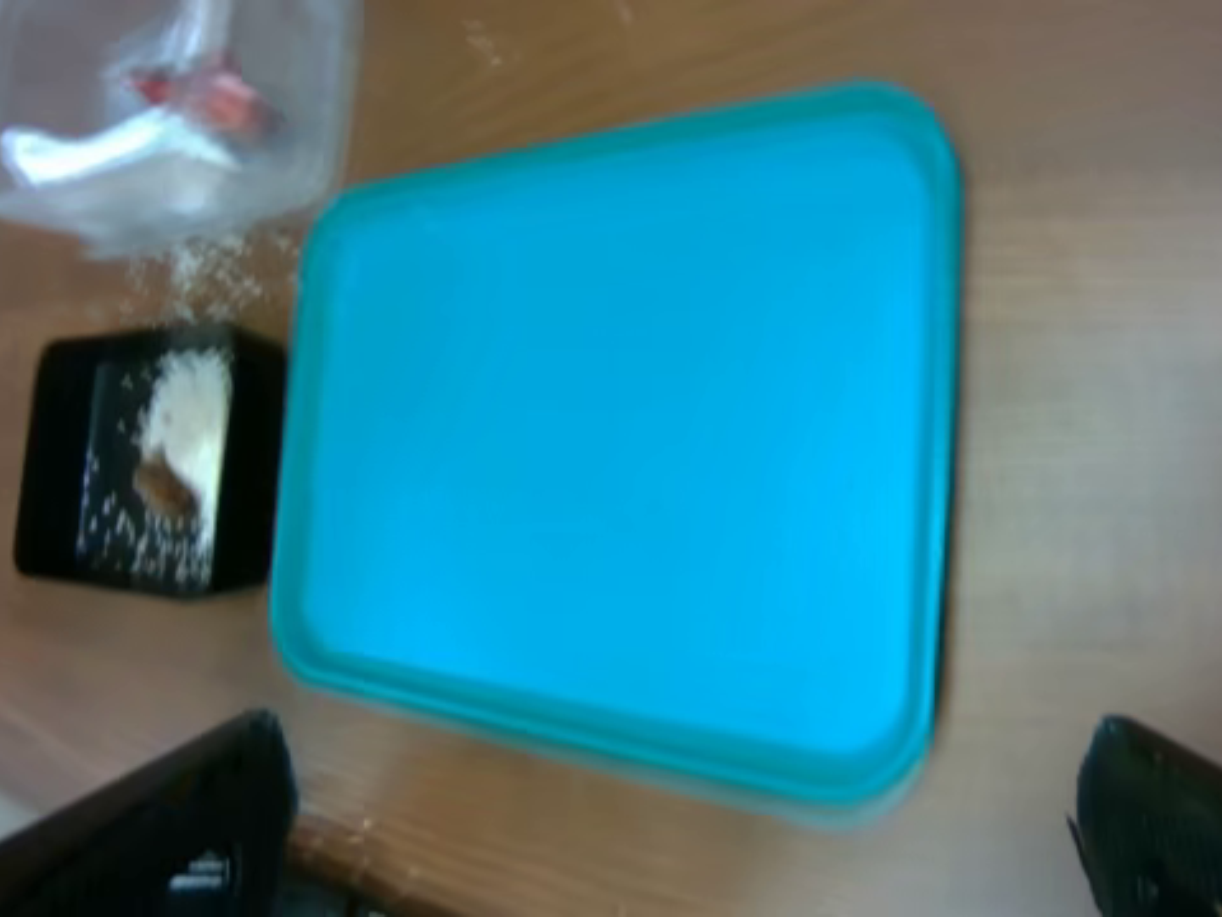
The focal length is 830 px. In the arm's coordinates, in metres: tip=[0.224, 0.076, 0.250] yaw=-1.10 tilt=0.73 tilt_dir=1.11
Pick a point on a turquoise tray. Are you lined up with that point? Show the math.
Turquoise tray: pixel (614, 505)
Spot straight below the gripper: (997, 624)
Error right in the picture ≈ -0.181 m
Error up in the picture ≈ 0.052 m
Picture right, in the arm's axes = (cos(yaw), sin(yaw)) = (cos(-1.10), sin(-1.10)) = (0.454, -0.891)
Picture up, in the arm's axes = (-sin(yaw), cos(yaw)) = (0.891, 0.454)
Move = error right × picture right + error up × picture up = -0.181 × (0.454, -0.891) + 0.052 × (0.891, 0.454) = (-0.036, 0.185) m
Goal = tip + move = (0.224, 0.076) + (-0.036, 0.185) = (0.188, 0.261) m
Length of the move = √((-0.036)² + 0.185²) = 0.188 m
Lined up (within 0.02 m)? 0.188 ≥ 0.02, so no
